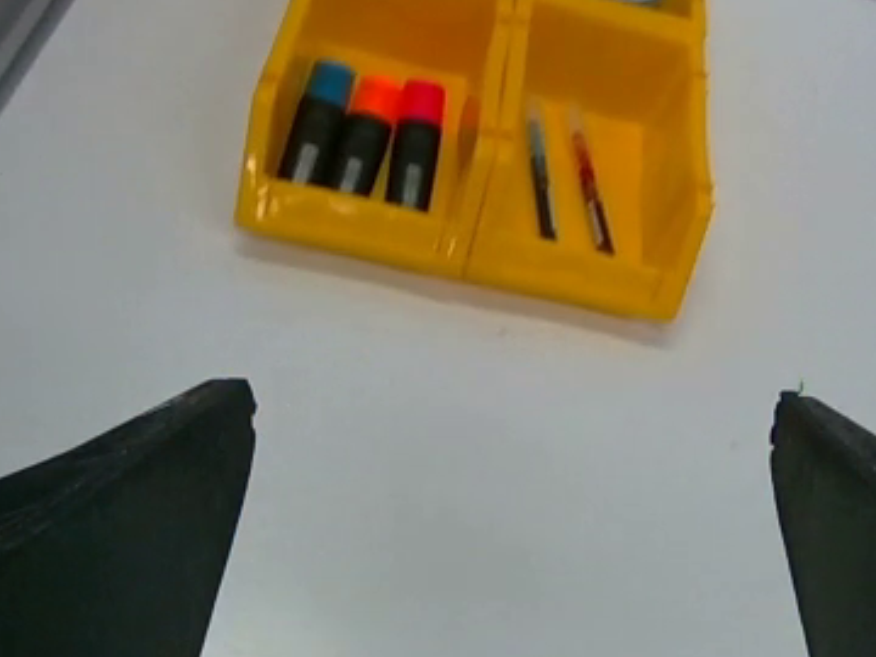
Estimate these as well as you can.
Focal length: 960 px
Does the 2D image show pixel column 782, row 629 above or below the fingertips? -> below
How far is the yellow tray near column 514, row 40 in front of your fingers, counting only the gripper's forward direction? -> 371 millimetres
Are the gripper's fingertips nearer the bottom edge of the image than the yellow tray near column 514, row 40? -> yes
